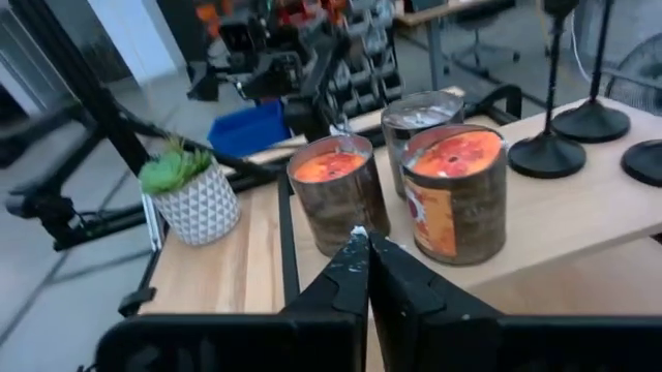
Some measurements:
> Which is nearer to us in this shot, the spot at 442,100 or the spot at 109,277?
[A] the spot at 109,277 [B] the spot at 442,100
B
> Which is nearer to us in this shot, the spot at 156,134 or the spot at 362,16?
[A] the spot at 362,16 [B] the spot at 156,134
B
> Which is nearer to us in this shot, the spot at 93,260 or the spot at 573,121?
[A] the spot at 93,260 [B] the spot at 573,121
B
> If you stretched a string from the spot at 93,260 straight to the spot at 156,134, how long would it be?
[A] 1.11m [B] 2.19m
B
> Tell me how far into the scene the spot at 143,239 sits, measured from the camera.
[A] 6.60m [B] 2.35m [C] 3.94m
B
